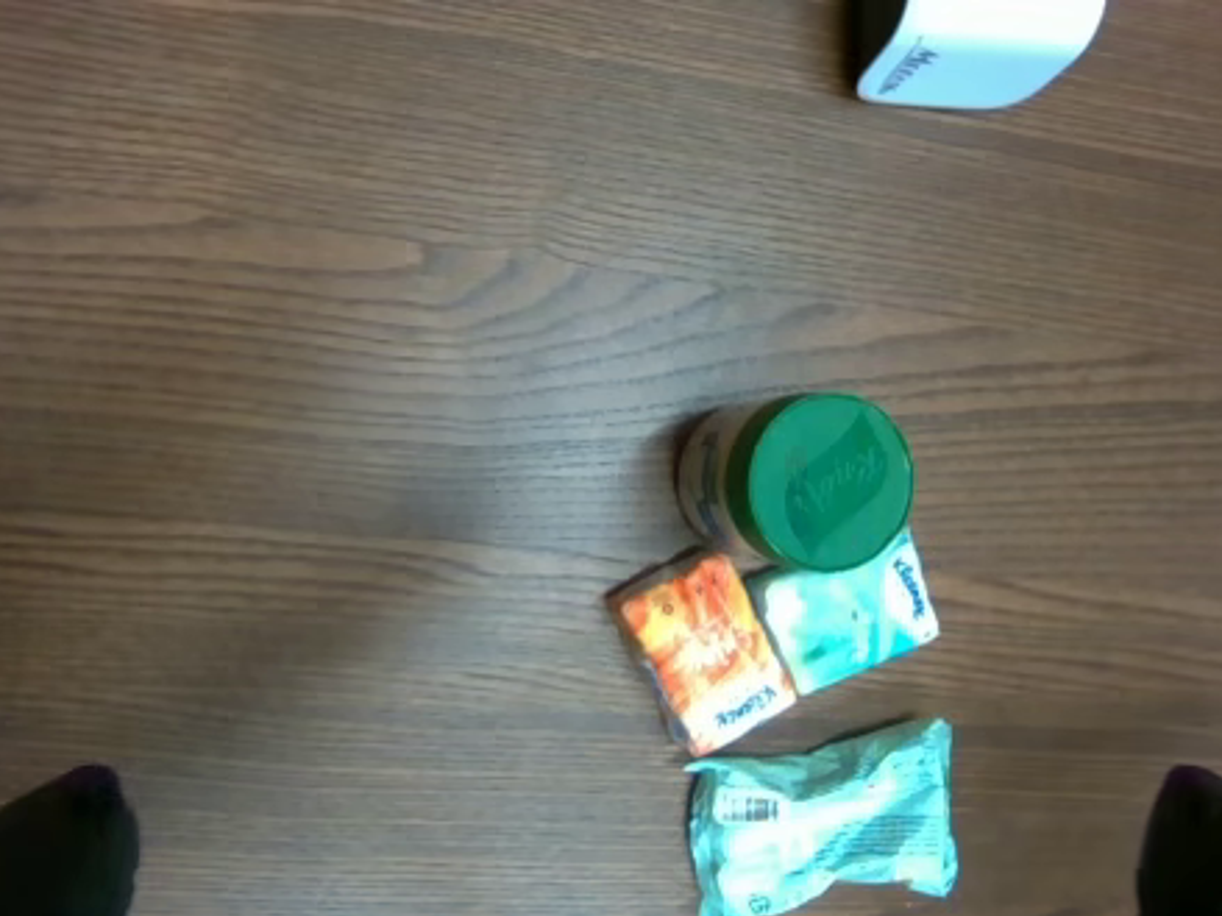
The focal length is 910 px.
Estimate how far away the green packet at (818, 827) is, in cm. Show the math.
Physical size ≈ 11.6 cm
Edge pixels: (691, 849), (949, 805)
Apparent size = √((949 − 691)² + (849 − 805)²) = 262 px
Depth = focal length × physical size / apparent size = 910 × 11.6 / 262 = 40.3 cm
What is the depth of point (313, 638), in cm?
37.3
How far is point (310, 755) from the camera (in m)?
0.375
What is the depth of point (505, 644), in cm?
39.0
